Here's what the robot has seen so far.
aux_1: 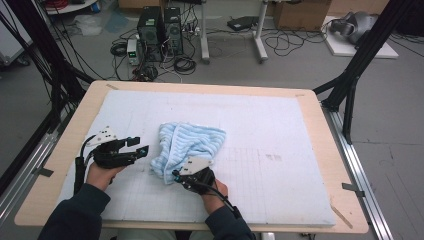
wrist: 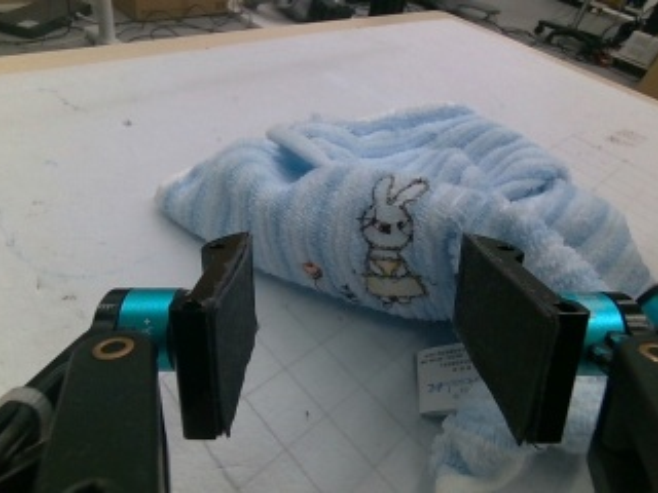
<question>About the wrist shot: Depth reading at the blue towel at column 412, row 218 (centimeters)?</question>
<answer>16.9 cm</answer>
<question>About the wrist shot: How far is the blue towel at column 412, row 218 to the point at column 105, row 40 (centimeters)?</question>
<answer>200.0 cm</answer>
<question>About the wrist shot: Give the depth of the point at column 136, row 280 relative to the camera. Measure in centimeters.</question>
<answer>19.1 cm</answer>
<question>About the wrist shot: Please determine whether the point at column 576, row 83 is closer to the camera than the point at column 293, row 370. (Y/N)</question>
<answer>N</answer>
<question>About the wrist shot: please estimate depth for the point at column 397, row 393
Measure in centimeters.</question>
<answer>17.6 cm</answer>
